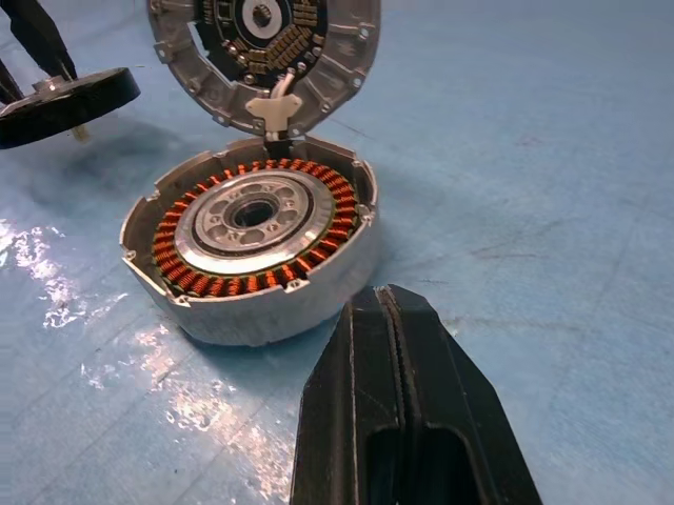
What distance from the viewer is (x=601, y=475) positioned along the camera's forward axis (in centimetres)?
11.0

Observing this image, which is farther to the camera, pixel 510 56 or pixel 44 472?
pixel 510 56

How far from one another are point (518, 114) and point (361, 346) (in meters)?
0.211

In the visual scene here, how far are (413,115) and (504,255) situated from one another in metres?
0.121

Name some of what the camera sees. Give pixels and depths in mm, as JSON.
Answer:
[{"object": "motor housing", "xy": [253, 246], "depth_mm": 150}, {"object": "lid", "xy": [264, 48], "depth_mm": 175}]

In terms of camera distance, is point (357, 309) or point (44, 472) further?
point (44, 472)

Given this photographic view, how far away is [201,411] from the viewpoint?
0.459ft

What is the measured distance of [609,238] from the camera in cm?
16.2

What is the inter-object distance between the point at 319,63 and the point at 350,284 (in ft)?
0.304

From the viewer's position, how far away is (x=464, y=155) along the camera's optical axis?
8.43 inches

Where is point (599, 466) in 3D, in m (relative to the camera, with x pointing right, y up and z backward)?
(0.073, -0.058, -0.112)

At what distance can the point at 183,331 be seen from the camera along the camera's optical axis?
0.164 metres

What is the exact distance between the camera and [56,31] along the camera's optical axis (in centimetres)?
25.0

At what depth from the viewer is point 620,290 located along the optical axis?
0.480ft

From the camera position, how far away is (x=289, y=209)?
6.34 inches

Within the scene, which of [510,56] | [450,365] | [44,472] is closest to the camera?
[450,365]

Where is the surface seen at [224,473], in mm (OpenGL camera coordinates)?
(-32, -67, -125)

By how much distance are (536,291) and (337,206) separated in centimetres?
8.0
